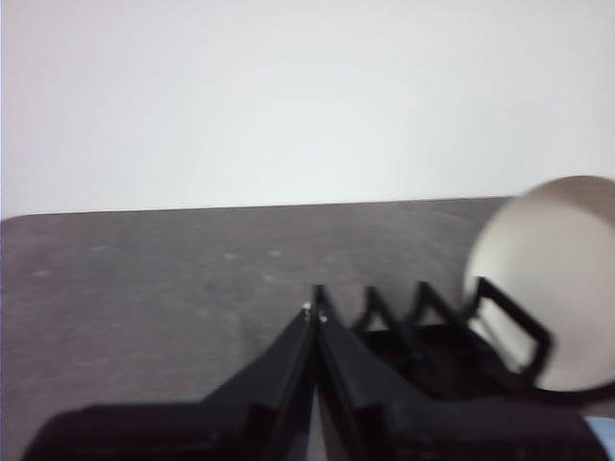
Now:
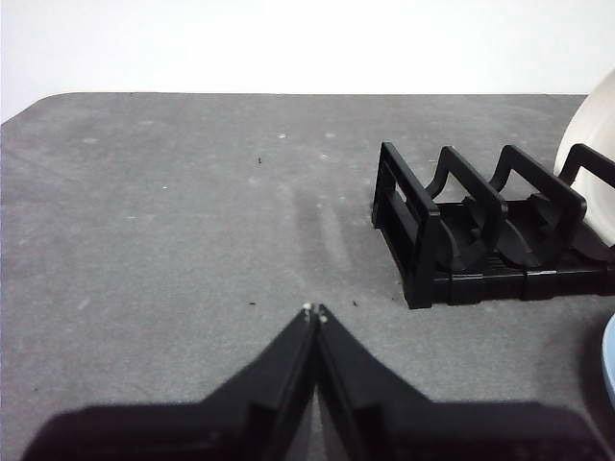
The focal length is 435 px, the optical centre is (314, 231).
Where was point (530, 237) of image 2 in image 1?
[447, 363]
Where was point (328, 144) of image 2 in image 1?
[272, 264]
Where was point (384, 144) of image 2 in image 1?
[318, 286]
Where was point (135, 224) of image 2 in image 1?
[87, 371]
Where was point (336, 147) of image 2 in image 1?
[280, 266]
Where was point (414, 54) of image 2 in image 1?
[348, 169]
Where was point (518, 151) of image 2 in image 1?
[429, 287]
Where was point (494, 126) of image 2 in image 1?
[420, 235]
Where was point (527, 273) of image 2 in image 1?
hidden
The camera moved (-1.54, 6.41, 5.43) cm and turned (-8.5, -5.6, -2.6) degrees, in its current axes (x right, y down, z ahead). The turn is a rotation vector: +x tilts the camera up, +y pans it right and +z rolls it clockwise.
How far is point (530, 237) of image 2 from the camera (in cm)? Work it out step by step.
Match in image 1: (447, 363)
Lens distortion: small
With the camera's turn undone = (447, 363) rotated by (8.5, 5.6, 2.6) degrees = (485, 305)
Parallax in y = 305 - 237 = 68 px
Pixels from centre = 305 - 231 = 74 px
Depth = (focal length * move down - pixels from centre * move ahead) / parallax = (435 * 6.41 - 74 * 5.43) / 68 = (2788.35 - 401.82) / 68 = 2386.53 / 68 = 35.1 cm
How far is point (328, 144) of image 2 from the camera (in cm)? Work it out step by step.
Match in image 1: (272, 264)
Lens distortion: small
With the camera's turn undone = (272, 264) rotated by (8.5, 5.6, 2.6) degrees = (315, 198)
Parallax in y = 198 - 144 = 54 px
Pixels from centre = 198 - 231 = -33 px
Depth = (focal length * move down - pixels from centre * move ahead) / parallax = (435 * 6.41 - (-33) * 5.43) / 54 = (2788.35 - (-179.19)) / 54 = 2967.54 / 54 = 55.0 cm
